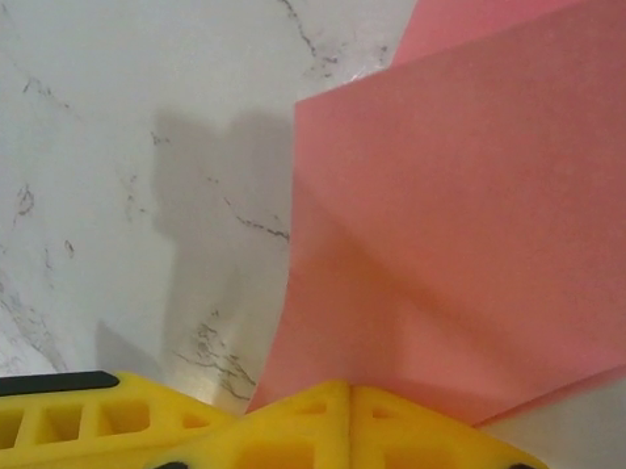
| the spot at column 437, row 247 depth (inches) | 3.1 |
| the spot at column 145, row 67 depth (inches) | 4.6 |
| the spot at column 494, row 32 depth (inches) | 2.7 |
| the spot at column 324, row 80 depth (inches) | 3.4 |
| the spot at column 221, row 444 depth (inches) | 2.8 |
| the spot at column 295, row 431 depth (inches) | 2.9 |
